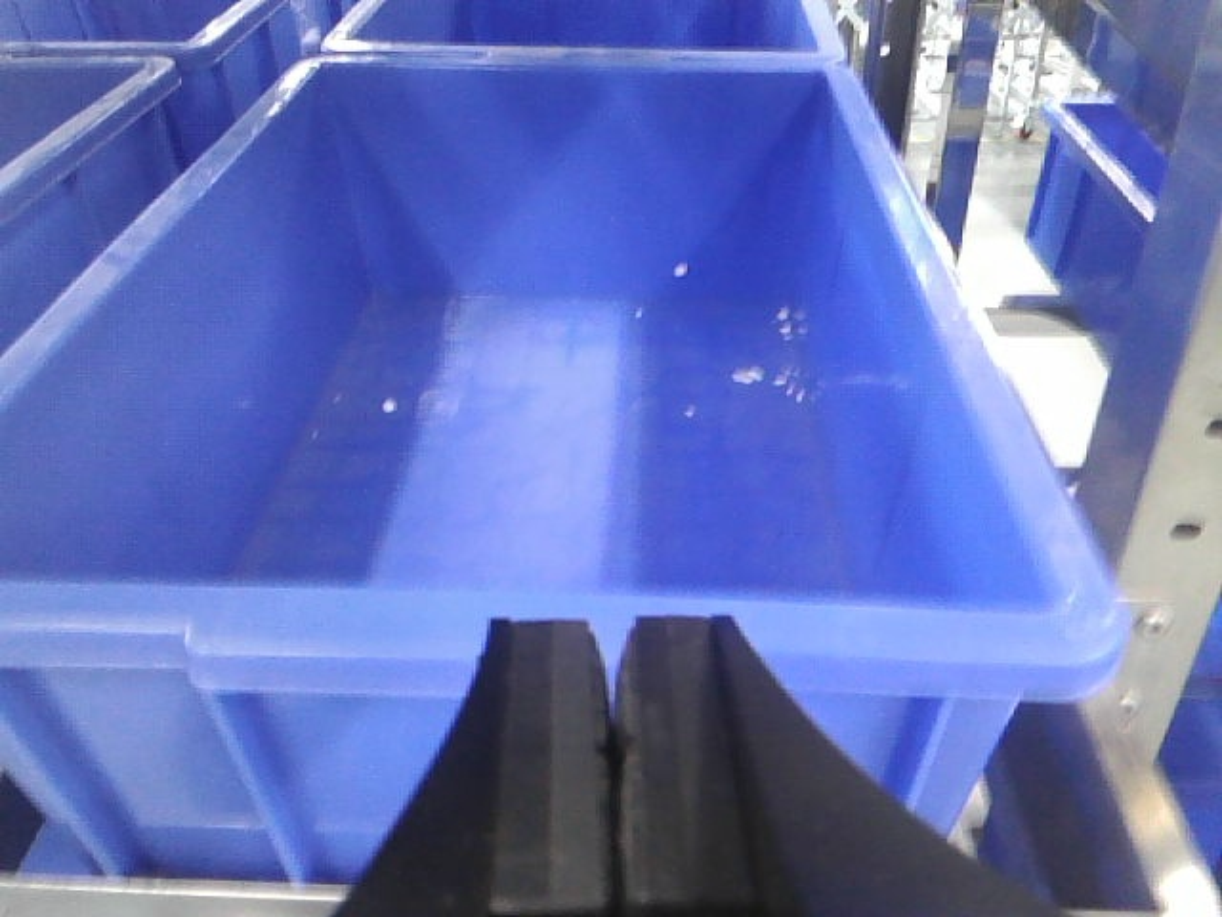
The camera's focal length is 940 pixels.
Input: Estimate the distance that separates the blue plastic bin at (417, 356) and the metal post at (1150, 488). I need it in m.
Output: 0.431 m
